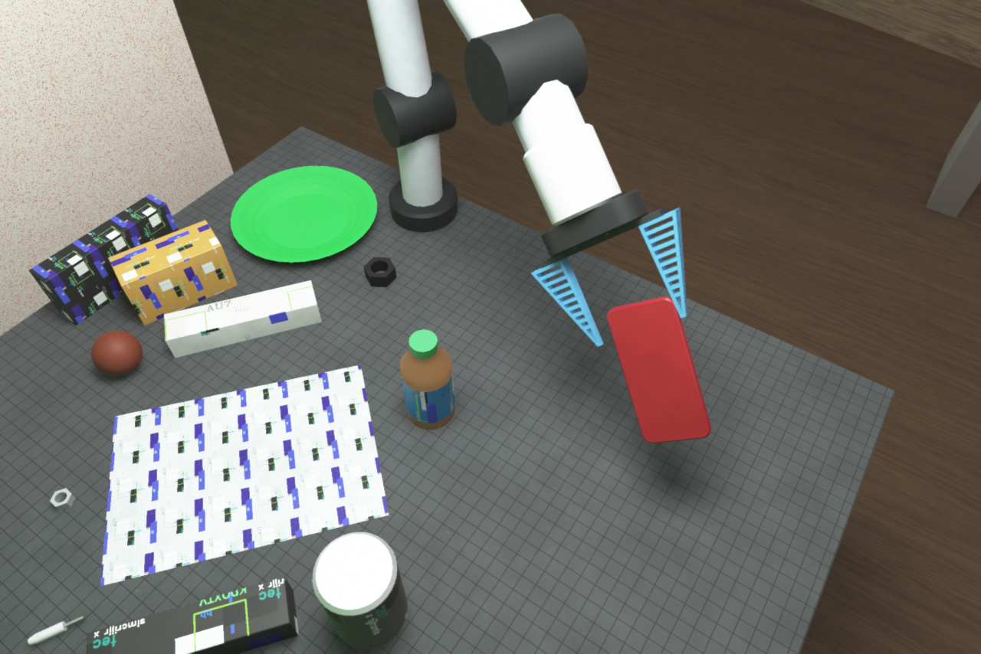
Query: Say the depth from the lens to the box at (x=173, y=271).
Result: About 90.3 centimeters
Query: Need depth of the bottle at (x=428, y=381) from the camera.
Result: About 75.7 centimeters
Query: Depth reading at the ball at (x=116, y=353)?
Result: About 84.2 centimeters
